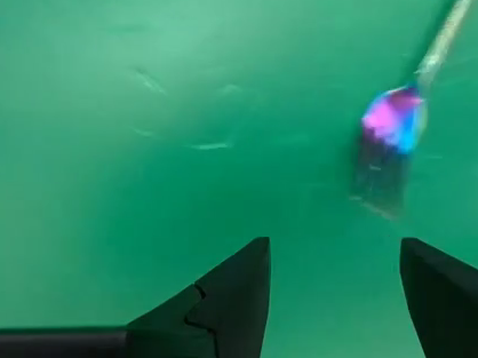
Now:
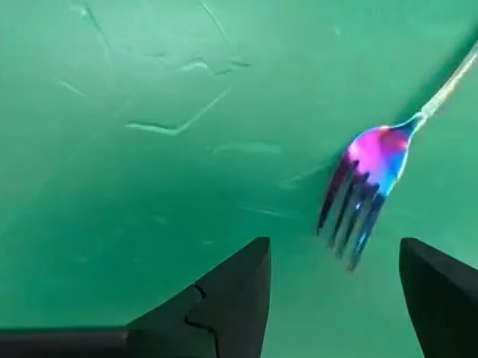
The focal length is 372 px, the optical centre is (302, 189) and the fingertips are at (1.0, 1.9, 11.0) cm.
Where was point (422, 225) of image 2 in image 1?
[453, 165]
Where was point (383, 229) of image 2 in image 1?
[417, 175]
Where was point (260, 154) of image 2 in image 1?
[292, 143]
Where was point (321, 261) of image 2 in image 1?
[357, 219]
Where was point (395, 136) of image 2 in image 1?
[404, 95]
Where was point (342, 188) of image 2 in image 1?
[364, 155]
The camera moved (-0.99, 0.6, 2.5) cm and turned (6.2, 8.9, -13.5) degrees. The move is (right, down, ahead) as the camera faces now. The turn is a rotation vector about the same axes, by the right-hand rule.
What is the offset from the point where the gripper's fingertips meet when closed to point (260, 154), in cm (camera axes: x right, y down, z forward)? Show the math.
In image 1: (292, 143)
Lens distortion: small
Without the rotation = (292, 143) rotated by (-6.2, -8.9, 13.5) degrees = (241, 175)
Parallax in y = 175 − 154 = 21 px
Pixels from centre = 175 − 189 = -14 px
Depth = (focal length × move down − pixels from centre × move ahead) / parallax = (372 × 0.6 − (-14) × 2.5) / 21 = (223.2 − (-35)) / 21 = 258.2 / 21 = 12.3 cm
Right of the camera = (x − centre x) × depth / focal length = (260 − 302) × 12.3 / 372 = -1.4 cm
Down from the camera = (y − centre y) × depth / focal length = (154 − 189) × 12.3 / 372 = -1.2 cm
From the fingertips = (right, down, depth) − fingertips = (-1.4, -1.2, 12.3) − (1.0, 1.9, 11.0) = (-2.4, -3.1, 1.3) cm
Between the fingers? no
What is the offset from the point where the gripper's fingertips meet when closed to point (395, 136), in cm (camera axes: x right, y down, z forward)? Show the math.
In image 1: (404, 95)
Lens distortion: small
Without the rotation = (404, 95) rotated by (-6.2, -8.9, 13.5) degrees = (357, 157)
Parallax in x = 357 − 395 = -38 px
Pixels from centre = 357 − 302 = 55 px
Depth = (focal length × move right − pixels from centre × move ahead) / parallax = (372 × (-0.99) − 55 × 2.5) / (-38) = (-368.28 − 137.5) / (-38) = -505.78 / (-38) = 13.3 cm
Right of the camera = (x − centre x) × depth / focal length = (395 − 302) × 13.3 / 372 = 3.3 cm
Down from the camera = (y − centre y) × depth / focal length = (136 − 189) × 13.3 / 372 = -1.9 cm
From the fingertips = (right, down, depth) − fingertips = (3.3, -1.9, 13.3) − (1.0, 1.9, 11.0) = (2.3, -3.8, 2.3) cm
Between the fingers? no
